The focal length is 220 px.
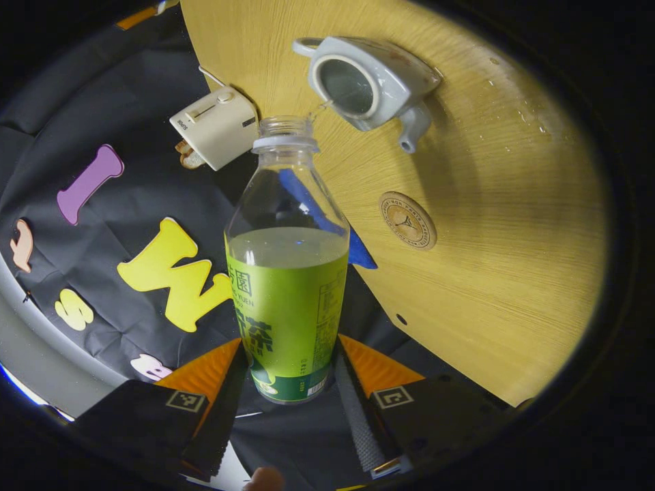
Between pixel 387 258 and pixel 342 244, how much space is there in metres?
0.431

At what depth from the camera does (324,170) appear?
0.410 meters

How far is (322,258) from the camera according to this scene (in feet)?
0.284

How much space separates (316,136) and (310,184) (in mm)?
291

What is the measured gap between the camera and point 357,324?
0.748 meters

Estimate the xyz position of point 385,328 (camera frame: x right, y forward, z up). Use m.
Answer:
(0.250, 0.801, -0.375)

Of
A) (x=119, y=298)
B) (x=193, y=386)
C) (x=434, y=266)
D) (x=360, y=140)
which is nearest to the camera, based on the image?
(x=193, y=386)

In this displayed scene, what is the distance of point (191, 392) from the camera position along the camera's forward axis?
0.059 meters

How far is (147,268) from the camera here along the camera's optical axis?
0.470 meters

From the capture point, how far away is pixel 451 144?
0.504ft

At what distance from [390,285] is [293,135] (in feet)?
1.908

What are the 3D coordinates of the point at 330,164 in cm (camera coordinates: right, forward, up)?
(1.1, 37.2, 16.7)

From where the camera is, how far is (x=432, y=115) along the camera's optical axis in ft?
0.464

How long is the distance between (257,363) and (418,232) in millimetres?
300

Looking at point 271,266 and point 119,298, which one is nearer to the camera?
point 271,266

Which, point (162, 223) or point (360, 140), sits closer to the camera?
point (360, 140)

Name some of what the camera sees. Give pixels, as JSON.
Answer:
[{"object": "desk", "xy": [498, 226]}, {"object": "open teapot", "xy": [368, 81]}, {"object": "water bottle", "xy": [286, 273]}]

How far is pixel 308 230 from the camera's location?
85 millimetres
